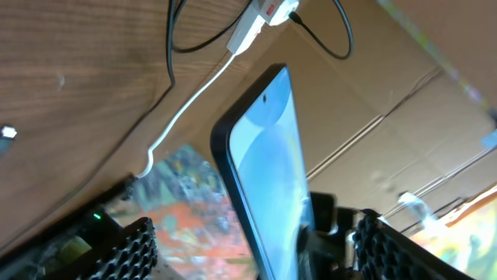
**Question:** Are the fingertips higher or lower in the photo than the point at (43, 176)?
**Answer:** lower

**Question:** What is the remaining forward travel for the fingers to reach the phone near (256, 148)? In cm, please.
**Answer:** 2 centimeters

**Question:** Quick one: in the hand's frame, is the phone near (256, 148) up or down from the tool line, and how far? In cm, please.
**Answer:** 2 centimeters up

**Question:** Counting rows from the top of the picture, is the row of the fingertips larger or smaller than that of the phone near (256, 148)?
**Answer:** larger

